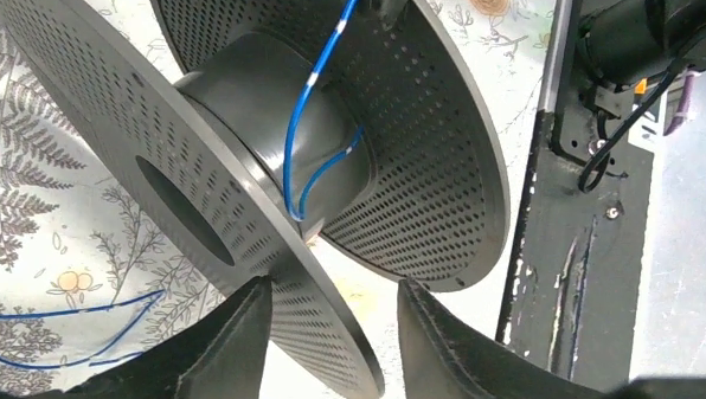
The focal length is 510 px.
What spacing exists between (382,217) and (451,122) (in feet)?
0.216

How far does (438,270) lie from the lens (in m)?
0.205

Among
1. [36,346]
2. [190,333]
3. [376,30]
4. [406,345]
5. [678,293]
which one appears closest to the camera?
[190,333]

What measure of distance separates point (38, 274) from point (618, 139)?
1.279ft

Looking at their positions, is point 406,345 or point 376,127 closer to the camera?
point 406,345

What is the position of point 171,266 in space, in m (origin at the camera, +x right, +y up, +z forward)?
(-0.102, -0.038, 0.282)

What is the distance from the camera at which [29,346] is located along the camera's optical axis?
9.86 inches

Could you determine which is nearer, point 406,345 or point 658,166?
point 406,345

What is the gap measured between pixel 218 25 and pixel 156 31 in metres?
0.123

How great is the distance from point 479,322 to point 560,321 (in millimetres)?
71

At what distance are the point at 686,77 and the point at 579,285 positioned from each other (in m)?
0.236

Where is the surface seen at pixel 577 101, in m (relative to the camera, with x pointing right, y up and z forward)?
(0.177, 0.077, 0.407)

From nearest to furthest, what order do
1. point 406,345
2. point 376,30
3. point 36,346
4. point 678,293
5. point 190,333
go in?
point 190,333
point 406,345
point 376,30
point 36,346
point 678,293

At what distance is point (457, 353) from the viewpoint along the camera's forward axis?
8.8 centimetres

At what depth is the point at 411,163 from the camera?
7.20 inches

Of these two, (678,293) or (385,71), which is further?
(678,293)

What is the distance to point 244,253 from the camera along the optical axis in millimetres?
150

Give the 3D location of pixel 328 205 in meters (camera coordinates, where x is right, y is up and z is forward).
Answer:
(-0.009, -0.002, 0.188)

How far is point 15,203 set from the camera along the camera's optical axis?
25.9 centimetres

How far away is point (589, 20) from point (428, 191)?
316mm

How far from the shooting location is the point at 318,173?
17.9cm

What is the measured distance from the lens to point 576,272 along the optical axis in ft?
1.277

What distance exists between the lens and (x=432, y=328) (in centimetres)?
10.1
